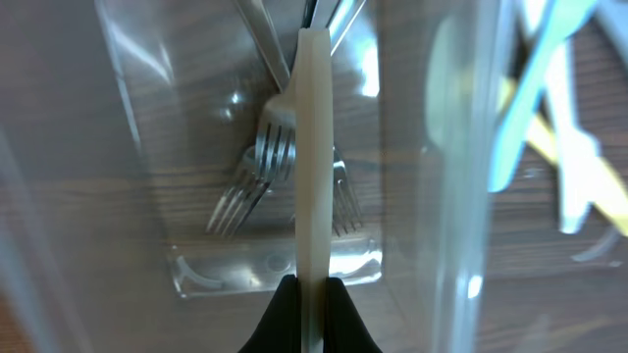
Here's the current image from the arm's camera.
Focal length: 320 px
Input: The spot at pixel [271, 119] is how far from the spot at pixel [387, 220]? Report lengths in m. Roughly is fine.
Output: 0.11
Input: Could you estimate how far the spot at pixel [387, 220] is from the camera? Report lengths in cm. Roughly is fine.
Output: 23
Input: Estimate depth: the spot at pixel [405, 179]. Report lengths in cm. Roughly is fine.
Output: 22
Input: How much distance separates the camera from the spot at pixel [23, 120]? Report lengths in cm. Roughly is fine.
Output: 20
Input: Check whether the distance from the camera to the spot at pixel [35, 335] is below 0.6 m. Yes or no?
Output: yes
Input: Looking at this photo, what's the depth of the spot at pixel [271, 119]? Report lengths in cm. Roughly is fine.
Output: 20
